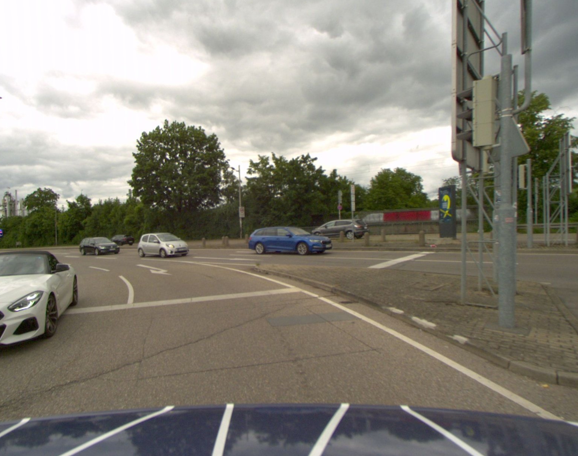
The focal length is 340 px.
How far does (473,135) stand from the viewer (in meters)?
4.97

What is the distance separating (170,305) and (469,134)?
247 inches

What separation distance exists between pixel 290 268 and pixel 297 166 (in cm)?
2496

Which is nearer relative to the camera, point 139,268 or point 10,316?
point 10,316

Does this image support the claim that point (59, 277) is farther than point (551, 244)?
No

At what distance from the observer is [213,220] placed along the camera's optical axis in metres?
41.4

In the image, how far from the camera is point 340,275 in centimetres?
952

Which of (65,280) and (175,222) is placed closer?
(65,280)

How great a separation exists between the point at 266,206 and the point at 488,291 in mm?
31712

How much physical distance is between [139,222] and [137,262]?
1403 inches

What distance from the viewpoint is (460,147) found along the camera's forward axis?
620 centimetres

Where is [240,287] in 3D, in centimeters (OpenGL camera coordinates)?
(-135, -155, -878)

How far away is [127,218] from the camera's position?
49.0 metres

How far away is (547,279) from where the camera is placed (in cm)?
932

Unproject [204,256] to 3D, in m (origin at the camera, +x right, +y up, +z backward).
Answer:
(-5.01, -1.68, -19.08)

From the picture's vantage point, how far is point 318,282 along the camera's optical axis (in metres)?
8.48

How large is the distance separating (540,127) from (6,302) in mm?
32023

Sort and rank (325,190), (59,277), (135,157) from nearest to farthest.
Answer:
(59,277)
(325,190)
(135,157)

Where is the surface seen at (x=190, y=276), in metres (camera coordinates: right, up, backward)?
(-3.63, -1.75, -11.76)

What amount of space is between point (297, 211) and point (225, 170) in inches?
508

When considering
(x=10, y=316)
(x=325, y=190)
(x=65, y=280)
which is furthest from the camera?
(x=325, y=190)

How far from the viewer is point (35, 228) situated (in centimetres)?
6372

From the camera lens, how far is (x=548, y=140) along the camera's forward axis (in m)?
26.8
